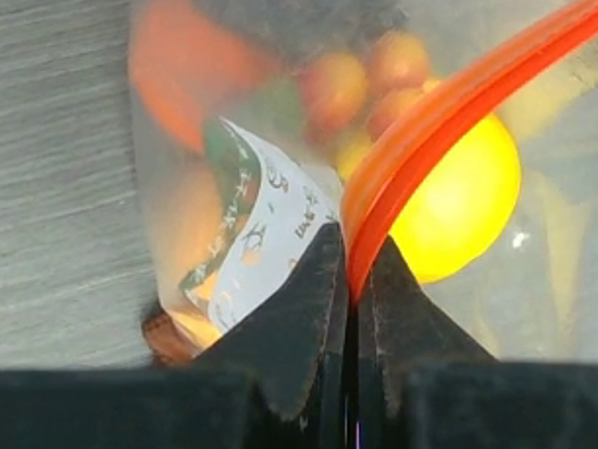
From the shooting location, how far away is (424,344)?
90 millimetres

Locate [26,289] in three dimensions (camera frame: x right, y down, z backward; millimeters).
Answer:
(-124, 29, -366)

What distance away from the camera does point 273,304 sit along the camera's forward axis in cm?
10.6

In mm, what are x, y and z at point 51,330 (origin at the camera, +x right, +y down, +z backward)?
(-114, 48, -373)

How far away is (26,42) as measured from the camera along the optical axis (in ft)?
1.113

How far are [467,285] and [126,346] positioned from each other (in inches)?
6.65

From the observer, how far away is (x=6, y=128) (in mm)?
347

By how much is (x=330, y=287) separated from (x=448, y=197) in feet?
0.559

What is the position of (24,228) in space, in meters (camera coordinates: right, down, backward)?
(-0.123, 0.001, -0.359)

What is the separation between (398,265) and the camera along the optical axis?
12.2 cm

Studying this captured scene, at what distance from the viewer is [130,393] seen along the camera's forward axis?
3.6 centimetres

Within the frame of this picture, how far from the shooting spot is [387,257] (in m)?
0.125

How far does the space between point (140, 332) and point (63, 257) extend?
0.050m

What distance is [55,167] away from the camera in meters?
0.355

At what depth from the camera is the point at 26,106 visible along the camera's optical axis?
34.6 centimetres
